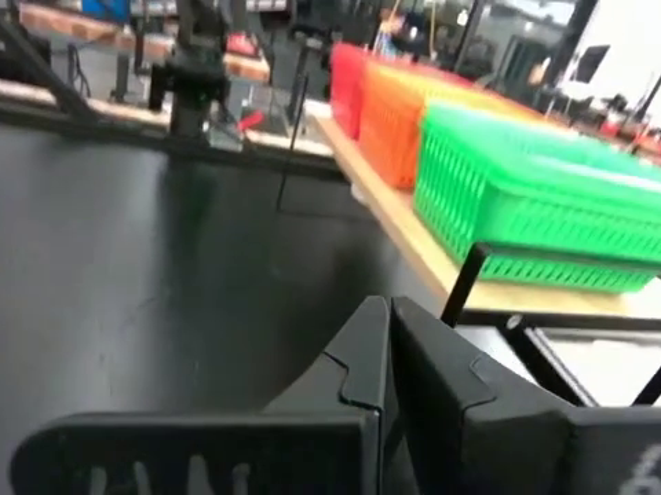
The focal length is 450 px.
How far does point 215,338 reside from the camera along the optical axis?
1.307ft

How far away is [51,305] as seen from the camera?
39.2 centimetres

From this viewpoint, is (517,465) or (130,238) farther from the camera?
(130,238)

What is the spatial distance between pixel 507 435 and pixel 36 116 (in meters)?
0.813

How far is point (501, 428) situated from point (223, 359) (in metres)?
0.351

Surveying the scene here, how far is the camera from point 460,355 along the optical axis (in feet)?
0.245

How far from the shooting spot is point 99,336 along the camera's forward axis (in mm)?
373

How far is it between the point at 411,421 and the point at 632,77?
4320mm

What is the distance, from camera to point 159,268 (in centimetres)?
47.0

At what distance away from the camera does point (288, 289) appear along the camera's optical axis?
0.490 meters

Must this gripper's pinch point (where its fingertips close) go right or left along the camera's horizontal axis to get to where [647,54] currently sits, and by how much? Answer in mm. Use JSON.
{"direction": "right", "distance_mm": 2475}

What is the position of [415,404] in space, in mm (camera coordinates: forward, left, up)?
(82, -16, -29)

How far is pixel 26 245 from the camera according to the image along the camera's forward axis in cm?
45.3

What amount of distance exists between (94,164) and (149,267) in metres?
0.272

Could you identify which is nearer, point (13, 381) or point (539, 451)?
point (539, 451)

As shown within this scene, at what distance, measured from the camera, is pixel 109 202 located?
1.846 ft

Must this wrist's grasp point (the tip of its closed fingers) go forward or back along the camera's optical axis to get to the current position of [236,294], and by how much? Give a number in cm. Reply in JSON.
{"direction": "forward", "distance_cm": 35.1}

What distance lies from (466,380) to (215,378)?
32.1cm

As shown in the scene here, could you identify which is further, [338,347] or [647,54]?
[647,54]

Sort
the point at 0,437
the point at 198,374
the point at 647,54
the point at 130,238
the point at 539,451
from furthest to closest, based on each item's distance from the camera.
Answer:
the point at 647,54 → the point at 130,238 → the point at 198,374 → the point at 0,437 → the point at 539,451

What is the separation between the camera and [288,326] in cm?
43.5

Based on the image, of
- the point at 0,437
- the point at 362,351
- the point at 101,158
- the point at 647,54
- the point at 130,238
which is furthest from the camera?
the point at 647,54

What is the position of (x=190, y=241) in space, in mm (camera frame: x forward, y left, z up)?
(530, 161, 7)

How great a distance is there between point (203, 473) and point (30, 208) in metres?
0.577

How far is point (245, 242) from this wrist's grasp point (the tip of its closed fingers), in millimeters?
466

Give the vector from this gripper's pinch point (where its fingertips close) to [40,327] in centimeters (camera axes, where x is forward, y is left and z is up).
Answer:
(26.0, 24.7, -4.6)

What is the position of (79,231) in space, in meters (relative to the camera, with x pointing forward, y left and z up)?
(0.493, 0.268, 0.017)
